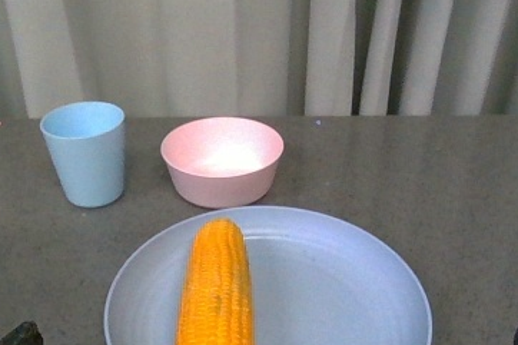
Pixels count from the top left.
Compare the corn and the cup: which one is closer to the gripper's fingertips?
corn

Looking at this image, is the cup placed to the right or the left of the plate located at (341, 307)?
left

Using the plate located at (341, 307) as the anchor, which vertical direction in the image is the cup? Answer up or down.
up

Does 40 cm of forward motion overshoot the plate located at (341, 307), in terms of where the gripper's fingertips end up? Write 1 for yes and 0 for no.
1

